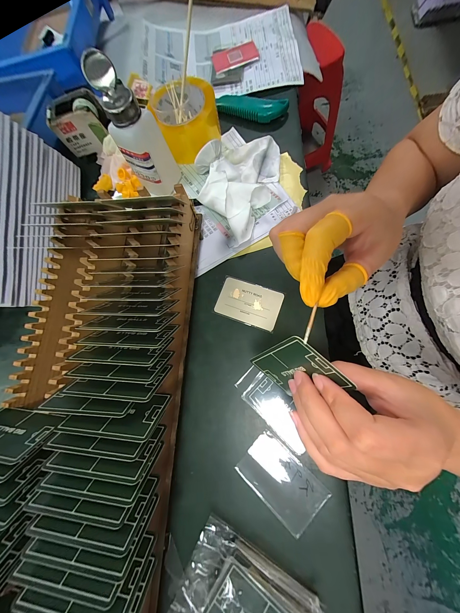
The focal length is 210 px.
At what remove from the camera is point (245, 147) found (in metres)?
0.339

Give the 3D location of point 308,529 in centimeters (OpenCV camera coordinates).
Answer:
(8.0, 22.9, 21.9)

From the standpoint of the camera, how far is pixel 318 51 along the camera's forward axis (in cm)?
68.8

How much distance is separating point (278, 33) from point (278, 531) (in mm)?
766

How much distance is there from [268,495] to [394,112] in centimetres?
182.9

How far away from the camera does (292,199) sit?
12.62 inches

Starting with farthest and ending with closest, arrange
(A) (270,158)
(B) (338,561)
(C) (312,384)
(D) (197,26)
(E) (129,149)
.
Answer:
(D) (197,26) → (A) (270,158) → (E) (129,149) → (B) (338,561) → (C) (312,384)

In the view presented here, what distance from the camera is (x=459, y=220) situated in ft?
0.628

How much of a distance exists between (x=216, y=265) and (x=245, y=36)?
47.5 cm

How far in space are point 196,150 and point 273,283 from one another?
0.275m

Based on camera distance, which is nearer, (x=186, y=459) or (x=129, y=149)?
(x=186, y=459)

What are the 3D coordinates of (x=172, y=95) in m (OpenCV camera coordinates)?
(-0.091, -0.331, 0.335)

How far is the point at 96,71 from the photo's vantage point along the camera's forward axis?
0.238 m

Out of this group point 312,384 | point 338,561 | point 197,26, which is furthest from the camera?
point 197,26

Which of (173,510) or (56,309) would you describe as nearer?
(173,510)

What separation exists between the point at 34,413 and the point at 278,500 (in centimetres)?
27.7

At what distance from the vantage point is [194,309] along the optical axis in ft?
0.994

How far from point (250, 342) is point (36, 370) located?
25.3 cm

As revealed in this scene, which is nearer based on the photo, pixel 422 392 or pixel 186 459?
pixel 422 392

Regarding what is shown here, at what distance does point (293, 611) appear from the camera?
0.622ft

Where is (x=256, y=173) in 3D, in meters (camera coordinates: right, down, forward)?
(0.042, -0.208, 0.333)

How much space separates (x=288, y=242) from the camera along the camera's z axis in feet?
0.508

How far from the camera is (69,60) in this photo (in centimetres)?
36.8
